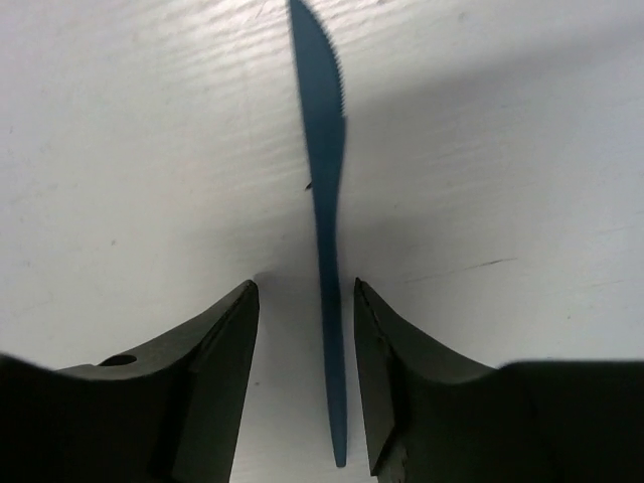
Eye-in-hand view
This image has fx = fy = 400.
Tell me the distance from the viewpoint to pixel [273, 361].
About 165 millimetres
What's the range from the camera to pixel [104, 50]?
About 121 millimetres
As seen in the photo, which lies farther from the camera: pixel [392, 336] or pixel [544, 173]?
Pixel [544, 173]
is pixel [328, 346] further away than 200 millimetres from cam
No
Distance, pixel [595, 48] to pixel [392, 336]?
About 103 millimetres
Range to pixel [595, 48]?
About 113 millimetres
